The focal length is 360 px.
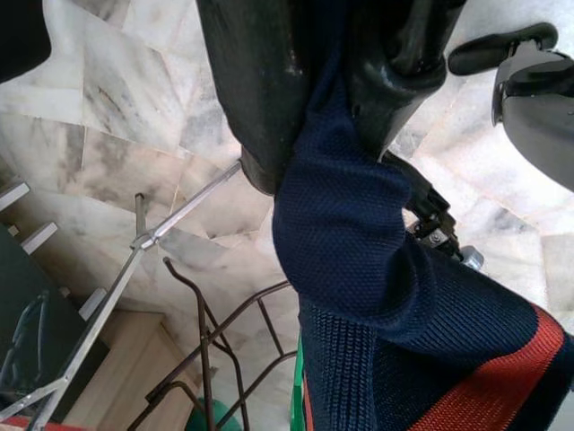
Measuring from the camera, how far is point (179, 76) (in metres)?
0.908

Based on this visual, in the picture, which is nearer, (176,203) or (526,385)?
(526,385)

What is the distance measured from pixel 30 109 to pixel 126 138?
30.7 cm

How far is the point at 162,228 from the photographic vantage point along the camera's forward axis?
3.101 feet

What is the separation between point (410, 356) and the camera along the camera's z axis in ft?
0.269

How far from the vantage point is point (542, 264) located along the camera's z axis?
3.408 ft

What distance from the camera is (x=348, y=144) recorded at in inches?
2.37

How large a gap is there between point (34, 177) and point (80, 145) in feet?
0.918

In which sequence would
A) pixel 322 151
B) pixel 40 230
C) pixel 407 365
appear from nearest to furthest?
pixel 322 151, pixel 407 365, pixel 40 230

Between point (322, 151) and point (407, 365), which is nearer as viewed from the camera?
point (322, 151)

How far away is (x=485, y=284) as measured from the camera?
8.9 centimetres

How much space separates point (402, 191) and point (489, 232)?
1.092m

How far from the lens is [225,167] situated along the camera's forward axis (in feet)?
3.428

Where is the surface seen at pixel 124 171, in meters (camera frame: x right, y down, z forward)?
(-0.519, -0.156, 1.129)

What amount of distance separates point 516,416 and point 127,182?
1.226m

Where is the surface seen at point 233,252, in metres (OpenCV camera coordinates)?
(-0.192, 0.112, 1.270)

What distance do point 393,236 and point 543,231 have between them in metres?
1.129

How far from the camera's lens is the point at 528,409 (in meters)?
0.084

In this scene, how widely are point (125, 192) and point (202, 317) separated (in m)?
0.489

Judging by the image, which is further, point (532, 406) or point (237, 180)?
point (237, 180)

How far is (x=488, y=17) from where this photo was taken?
0.674 m

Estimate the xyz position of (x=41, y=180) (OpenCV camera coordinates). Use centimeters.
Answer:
(-85.4, -14.0, 122.9)

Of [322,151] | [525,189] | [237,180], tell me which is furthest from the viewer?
[237,180]
